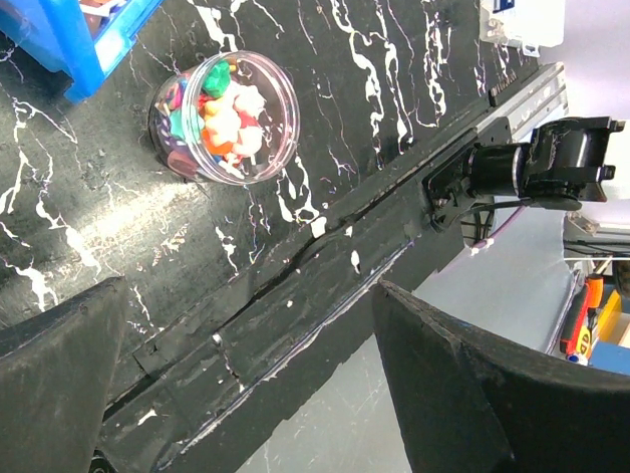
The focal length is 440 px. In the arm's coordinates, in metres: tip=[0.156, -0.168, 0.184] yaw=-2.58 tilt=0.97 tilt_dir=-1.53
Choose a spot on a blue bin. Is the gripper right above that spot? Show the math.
Blue bin: at (48, 20)
Where the gripper would land: (97, 245)
Error right in the picture ~ -0.046 m
Error up in the picture ~ 0.101 m
Picture right, in the arm's axes = (cos(yaw), sin(yaw)) = (cos(-2.58), sin(-2.58)) = (-0.846, -0.533)
Picture up, in the arm's axes = (-sin(yaw), cos(yaw)) = (0.533, -0.846)
Move = error right * picture right + error up * picture up = -0.046 * (-0.846, -0.533) + 0.101 * (0.533, -0.846) = (0.093, -0.061) m
Target = tip + move = (0.156, -0.168) + (0.093, -0.061) = (0.249, -0.229) m
Length of the move = sqrt(0.093**2 + (-0.061)**2) = 0.111 m
Lined up (within 0.02 m)? 0.111 >= 0.02, so no
